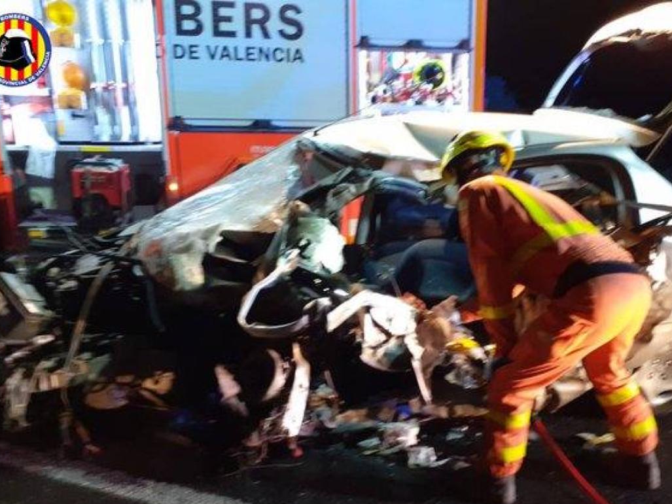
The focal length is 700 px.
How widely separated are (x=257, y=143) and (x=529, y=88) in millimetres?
10768

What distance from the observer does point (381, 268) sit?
13.3ft

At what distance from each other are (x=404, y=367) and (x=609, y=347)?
95cm

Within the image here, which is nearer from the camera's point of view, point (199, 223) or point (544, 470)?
point (544, 470)

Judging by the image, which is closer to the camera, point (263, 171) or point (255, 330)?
point (255, 330)

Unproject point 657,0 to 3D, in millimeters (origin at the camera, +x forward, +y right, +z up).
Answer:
(13736, 6442, 5036)

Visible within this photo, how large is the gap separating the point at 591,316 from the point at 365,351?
1.07 m

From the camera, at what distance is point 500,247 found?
2.95 metres

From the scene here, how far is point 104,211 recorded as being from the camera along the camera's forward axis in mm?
7334

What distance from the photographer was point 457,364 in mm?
3389

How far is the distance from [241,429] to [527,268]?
5.12 feet

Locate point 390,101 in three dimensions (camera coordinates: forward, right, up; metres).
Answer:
(7.13, 0.56, 1.55)

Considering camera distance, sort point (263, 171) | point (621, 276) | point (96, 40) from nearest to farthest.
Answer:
point (621, 276) < point (263, 171) < point (96, 40)

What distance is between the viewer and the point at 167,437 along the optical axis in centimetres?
360

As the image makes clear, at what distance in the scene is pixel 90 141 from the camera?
25.6ft

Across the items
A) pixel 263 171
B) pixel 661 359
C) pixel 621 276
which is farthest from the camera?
pixel 263 171

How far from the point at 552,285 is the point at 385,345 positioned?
2.80 feet

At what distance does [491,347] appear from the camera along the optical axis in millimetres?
3635

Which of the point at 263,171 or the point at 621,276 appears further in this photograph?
the point at 263,171

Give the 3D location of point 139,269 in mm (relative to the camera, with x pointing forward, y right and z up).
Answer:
(3856, -1072, -95)

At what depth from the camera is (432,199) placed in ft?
12.4

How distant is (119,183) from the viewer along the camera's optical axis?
23.7 ft

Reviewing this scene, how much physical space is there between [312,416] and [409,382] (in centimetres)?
54
